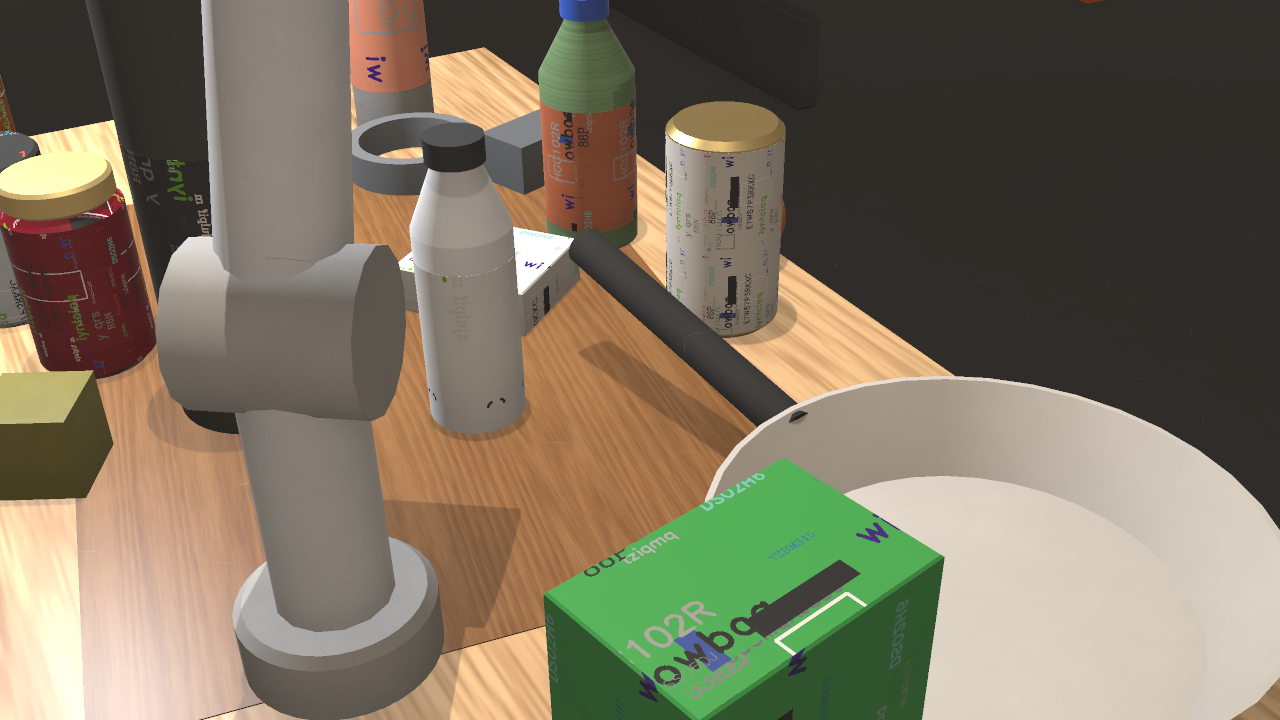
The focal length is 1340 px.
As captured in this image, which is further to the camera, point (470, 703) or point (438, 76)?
point (438, 76)

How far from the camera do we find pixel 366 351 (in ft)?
1.521

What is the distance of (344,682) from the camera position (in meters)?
0.520

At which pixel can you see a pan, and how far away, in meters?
(1025, 526), 0.625 meters

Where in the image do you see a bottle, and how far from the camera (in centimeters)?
(466, 286), 65.4 centimeters

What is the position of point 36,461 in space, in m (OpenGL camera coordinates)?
(-0.291, -0.049, -0.647)

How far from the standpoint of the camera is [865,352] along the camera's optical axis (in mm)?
764

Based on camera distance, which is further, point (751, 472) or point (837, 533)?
point (751, 472)

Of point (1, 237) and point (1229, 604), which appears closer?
point (1229, 604)

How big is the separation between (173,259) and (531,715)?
22.5 cm

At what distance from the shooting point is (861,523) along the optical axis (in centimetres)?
38.1

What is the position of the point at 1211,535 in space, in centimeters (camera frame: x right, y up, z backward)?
(24.9, -7.6, -58.5)

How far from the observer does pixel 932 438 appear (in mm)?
657

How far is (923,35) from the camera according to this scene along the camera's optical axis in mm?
3373

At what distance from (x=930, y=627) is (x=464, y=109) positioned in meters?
0.788

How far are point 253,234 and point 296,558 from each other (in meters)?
0.131

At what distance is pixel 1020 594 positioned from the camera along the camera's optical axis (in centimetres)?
58.6

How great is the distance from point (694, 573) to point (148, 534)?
1.206 feet

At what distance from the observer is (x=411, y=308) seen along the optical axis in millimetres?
807
